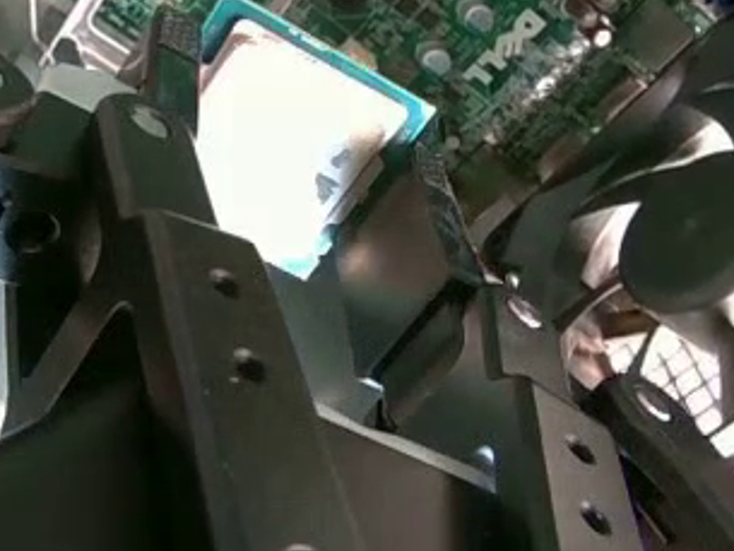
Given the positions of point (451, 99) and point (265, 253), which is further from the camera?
point (451, 99)

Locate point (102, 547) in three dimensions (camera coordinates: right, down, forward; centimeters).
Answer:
(-1.9, 1.9, 6.6)

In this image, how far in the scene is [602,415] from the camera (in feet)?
0.409

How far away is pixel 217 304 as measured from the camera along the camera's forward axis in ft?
0.277

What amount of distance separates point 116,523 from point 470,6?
0.218 meters

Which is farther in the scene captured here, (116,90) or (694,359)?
(694,359)

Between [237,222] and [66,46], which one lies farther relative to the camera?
[66,46]

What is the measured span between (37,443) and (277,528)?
19 millimetres

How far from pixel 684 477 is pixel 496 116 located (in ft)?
0.603

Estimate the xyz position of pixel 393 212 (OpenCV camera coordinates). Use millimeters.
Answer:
(4, -10, 149)

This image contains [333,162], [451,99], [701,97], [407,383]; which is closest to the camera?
[407,383]

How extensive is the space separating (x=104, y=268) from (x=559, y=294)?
0.156m

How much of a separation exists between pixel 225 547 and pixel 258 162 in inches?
3.64

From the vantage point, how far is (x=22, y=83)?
10.4cm

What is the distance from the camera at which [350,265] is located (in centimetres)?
15.5

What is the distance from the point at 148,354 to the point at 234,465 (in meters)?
0.016

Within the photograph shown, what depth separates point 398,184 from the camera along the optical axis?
15.1cm

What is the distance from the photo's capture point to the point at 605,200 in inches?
9.19

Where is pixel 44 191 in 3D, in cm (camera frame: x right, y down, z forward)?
(-3.7, -0.9, 10.4)

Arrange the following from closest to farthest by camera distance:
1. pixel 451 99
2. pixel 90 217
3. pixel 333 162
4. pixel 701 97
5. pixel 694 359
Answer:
pixel 90 217 < pixel 333 162 < pixel 694 359 < pixel 701 97 < pixel 451 99

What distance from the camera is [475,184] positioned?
28.9 centimetres

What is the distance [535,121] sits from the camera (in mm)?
289

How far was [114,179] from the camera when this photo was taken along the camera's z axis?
0.323ft
